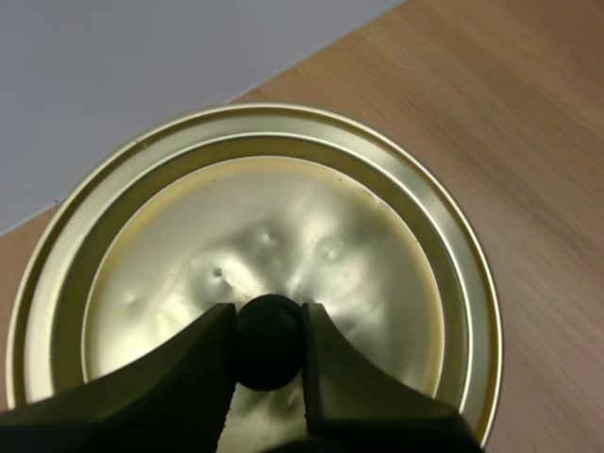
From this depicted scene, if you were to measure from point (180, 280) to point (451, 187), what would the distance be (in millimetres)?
246

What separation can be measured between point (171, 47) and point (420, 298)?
38.0 cm

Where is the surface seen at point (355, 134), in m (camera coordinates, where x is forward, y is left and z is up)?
(0.157, -0.020, 0.039)

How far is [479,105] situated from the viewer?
34.4 centimetres

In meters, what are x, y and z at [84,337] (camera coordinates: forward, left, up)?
(0.145, 0.090, -0.045)

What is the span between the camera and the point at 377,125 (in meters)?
0.344

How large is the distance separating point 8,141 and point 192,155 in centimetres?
31.3

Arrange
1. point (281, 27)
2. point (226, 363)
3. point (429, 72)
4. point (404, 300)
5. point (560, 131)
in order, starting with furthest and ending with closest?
point (281, 27) → point (429, 72) → point (560, 131) → point (404, 300) → point (226, 363)

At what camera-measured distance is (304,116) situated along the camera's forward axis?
15.7cm

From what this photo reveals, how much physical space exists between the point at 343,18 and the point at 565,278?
323 mm

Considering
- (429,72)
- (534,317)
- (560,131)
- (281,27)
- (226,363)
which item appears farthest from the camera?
(281,27)

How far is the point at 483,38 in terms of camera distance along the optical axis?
0.374 meters

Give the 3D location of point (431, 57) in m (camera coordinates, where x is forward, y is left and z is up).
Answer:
(0.369, -0.124, 0.171)

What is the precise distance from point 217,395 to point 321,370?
45 mm

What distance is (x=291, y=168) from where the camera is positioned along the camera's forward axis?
0.530 ft

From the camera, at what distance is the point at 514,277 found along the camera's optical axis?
0.284 meters

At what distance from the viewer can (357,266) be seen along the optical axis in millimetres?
156

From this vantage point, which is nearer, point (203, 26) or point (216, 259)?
point (216, 259)

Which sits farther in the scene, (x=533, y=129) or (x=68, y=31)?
(x=68, y=31)

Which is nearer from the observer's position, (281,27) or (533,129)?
(533,129)

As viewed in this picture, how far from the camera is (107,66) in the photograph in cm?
38.7

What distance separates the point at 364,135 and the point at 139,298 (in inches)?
4.57

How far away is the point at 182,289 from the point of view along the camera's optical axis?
0.497 ft
